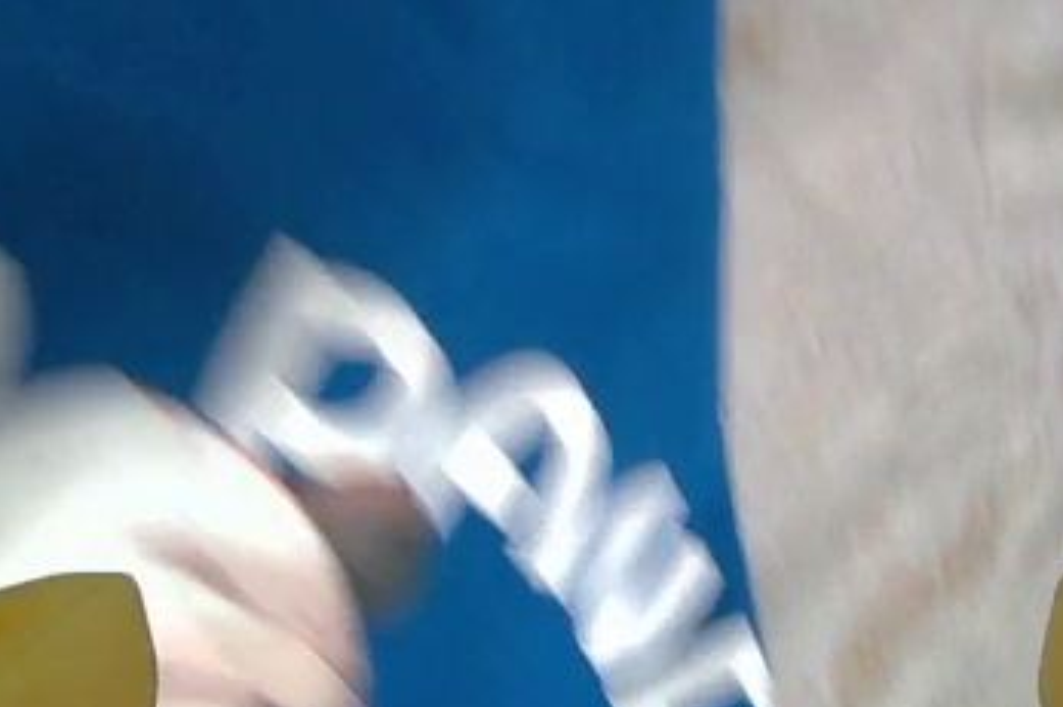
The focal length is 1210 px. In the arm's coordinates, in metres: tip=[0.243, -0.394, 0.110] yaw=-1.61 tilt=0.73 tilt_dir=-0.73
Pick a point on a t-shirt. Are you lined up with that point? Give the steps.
T-shirt: at (151, 105)
Going straight down, the gripper lands at: (307, 498)
Gap right in the picture ≈ -0.021 m
Gap up in the picture ≈ 0.053 m
Picture right, in the arm's axes = (cos(yaw), sin(yaw)) = (cos(-1.61), sin(-1.61)) = (-0.039, -0.999)
Picture up, in the arm's axes = (-sin(yaw), cos(yaw)) = (0.999, -0.039)
Move = gap right * picture right + gap up * picture up = -0.021 * (-0.039, -0.999) + 0.053 * (0.999, -0.039) = (0.054, 0.019) m
New position = tip + move = (0.243, -0.394) + (0.054, 0.019) = (0.297, -0.375) m
Distance to move = sqrt(0.054^2 + 0.019^2) = 0.057 m
Lined up (within 0.02 m)? 0.057 >= 0.02, so no
